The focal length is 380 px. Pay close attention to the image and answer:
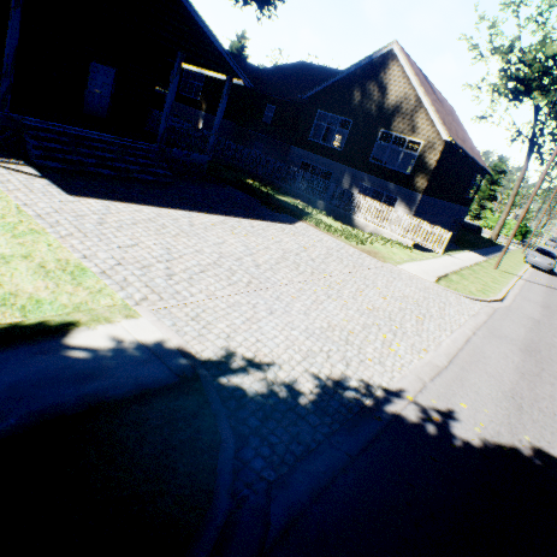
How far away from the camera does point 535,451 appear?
5736mm

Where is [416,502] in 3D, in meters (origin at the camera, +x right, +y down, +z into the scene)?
(1.46, 2.33, 4.16)

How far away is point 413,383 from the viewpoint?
6414 millimetres

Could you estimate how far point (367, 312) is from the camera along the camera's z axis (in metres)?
8.58

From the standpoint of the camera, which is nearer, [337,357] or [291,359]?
[291,359]

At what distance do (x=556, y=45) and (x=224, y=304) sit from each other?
127 feet

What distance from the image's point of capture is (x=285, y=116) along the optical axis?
3324 cm

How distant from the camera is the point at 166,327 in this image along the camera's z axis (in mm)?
5479

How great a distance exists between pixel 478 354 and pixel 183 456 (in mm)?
7222

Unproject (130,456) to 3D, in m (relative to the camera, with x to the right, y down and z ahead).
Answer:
(-1.26, 1.52, 3.52)

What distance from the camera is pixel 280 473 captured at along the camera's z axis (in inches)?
156

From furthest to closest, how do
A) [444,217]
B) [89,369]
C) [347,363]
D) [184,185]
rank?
[444,217] > [184,185] > [347,363] > [89,369]

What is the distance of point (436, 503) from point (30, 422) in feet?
13.3

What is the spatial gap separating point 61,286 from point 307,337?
3.82 m

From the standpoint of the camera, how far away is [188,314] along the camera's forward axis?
614 cm

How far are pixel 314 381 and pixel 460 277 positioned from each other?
12.3m

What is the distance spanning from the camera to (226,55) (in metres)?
14.1

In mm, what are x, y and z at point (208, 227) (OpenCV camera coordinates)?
(-1915, -1441, 10750)

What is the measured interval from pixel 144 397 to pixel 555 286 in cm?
2651

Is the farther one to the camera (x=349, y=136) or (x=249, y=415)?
(x=349, y=136)

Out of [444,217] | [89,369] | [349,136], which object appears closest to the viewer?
[89,369]

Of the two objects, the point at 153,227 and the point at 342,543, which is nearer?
the point at 342,543

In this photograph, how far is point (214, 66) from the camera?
14539 mm
